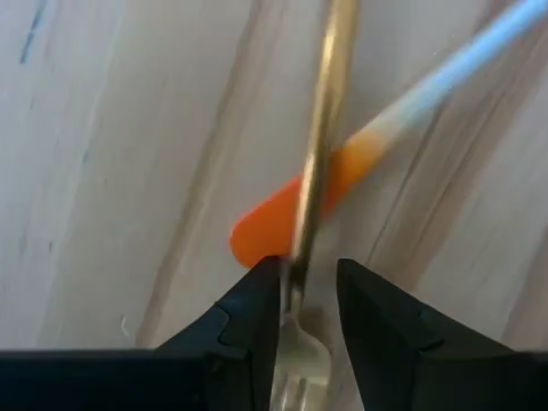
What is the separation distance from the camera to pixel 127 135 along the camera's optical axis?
102 mm

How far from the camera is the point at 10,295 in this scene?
11.4 cm

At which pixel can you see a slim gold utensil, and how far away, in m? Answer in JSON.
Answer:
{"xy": [320, 171], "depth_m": 0.100}

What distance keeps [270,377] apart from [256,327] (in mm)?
26

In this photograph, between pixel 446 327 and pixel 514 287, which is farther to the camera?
pixel 514 287

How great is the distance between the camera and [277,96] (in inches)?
3.89

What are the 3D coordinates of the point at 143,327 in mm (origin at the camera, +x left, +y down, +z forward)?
(41, 38, 115)

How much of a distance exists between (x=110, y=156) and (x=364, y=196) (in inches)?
2.84

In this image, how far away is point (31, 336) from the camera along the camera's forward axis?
0.117 meters

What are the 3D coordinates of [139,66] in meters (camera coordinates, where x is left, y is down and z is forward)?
(0.036, -0.037, 0.098)

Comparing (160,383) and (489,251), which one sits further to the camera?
(489,251)

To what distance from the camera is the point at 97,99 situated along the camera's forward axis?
0.100 meters

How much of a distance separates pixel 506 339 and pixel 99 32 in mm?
147

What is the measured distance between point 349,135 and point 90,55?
0.072 meters

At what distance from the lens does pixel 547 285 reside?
0.358 ft

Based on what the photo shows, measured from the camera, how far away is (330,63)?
95 millimetres

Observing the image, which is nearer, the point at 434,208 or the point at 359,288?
the point at 359,288

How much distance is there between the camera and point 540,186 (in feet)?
0.336
